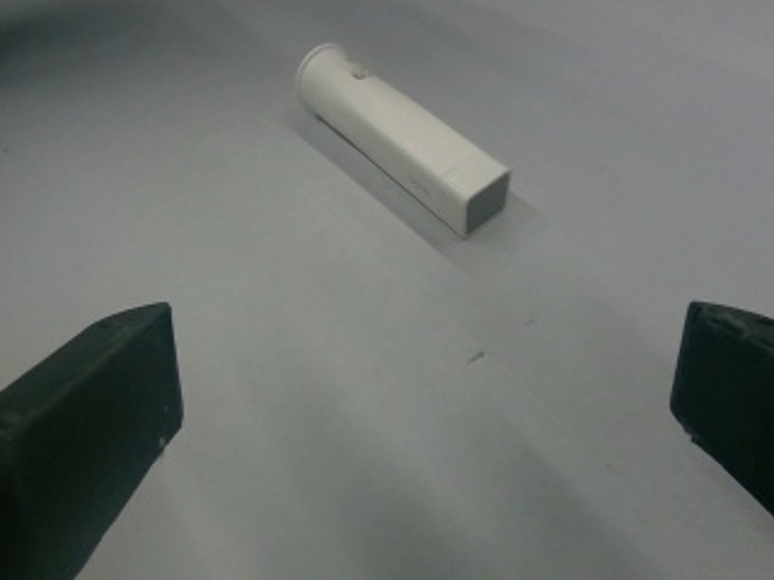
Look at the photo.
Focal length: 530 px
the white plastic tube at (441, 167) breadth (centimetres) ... 2.3
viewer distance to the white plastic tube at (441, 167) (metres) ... 0.159
